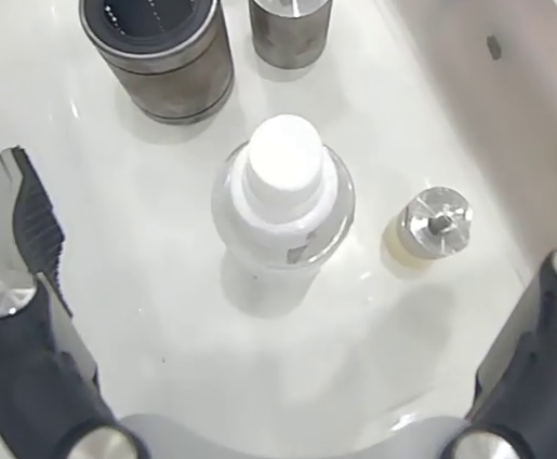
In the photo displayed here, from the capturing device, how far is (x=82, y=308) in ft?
0.77

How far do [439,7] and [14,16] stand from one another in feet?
0.68

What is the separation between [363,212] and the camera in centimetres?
23.7

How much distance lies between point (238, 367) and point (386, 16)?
180 mm

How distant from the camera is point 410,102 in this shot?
9.63 inches

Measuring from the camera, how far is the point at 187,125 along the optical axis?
9.66 inches

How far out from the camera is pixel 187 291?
0.772ft

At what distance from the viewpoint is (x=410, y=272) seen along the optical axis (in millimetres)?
234

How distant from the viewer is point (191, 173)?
24.3cm

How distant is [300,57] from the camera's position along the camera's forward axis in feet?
0.77

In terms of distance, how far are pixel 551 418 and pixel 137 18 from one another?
0.20 metres

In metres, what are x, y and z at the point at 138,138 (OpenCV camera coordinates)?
(-0.068, -0.042, 0.245)

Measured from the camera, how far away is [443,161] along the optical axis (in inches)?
9.46

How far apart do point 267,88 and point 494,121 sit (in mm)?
108

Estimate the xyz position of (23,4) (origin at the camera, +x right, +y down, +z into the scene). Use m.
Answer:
(-0.132, -0.112, 0.252)

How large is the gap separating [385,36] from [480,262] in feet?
0.39

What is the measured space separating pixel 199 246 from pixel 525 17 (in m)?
0.16

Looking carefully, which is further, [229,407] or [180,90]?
[229,407]

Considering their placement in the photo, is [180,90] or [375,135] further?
[375,135]

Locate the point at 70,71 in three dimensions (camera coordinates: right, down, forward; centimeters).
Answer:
(-10.4, -7.6, 24.9)
